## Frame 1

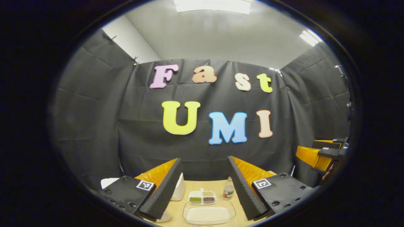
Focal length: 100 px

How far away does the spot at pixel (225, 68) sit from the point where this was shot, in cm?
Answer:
97.6 centimeters
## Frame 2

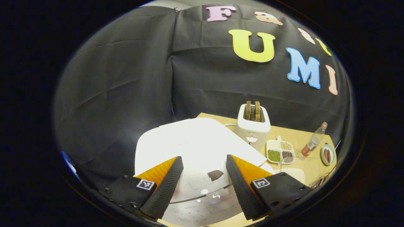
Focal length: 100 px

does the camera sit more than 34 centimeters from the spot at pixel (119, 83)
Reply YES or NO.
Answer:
YES
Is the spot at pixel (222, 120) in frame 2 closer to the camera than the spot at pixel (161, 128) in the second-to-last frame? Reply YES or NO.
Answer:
YES
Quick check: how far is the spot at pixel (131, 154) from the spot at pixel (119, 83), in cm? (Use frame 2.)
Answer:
64.8 centimeters
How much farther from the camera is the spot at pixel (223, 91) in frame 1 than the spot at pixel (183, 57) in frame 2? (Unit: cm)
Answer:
24.8 centimeters
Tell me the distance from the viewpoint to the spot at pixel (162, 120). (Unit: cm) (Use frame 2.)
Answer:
84.8 centimeters
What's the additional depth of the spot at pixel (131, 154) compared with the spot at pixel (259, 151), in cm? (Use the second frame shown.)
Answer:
24.6 centimeters
